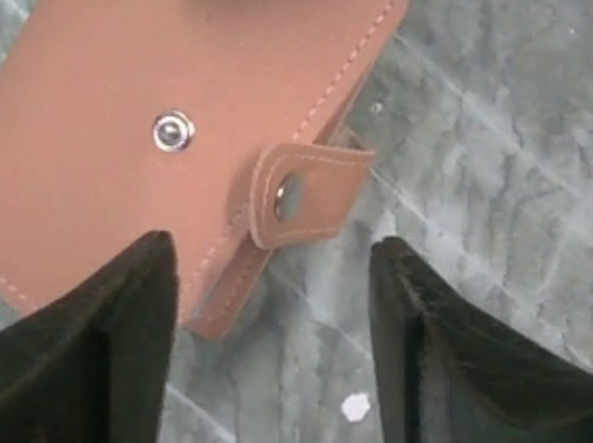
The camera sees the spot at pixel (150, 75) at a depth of 17.4 cm.
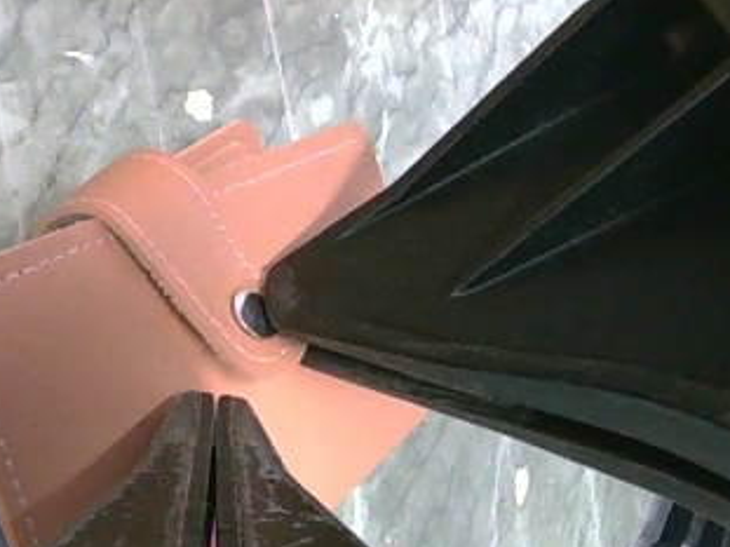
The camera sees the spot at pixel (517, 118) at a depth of 14.1 cm.
